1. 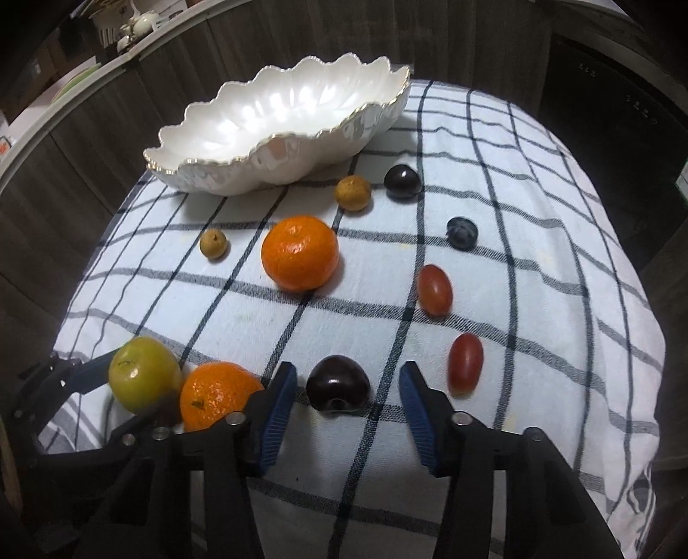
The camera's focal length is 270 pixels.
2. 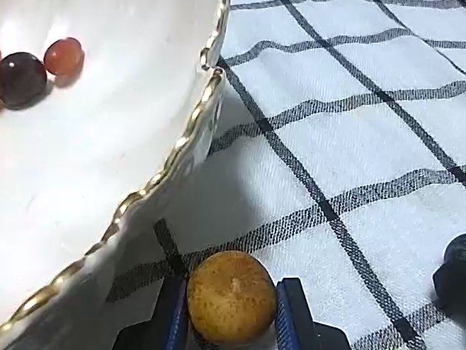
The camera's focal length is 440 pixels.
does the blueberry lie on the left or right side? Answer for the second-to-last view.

right

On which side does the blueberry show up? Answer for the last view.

left

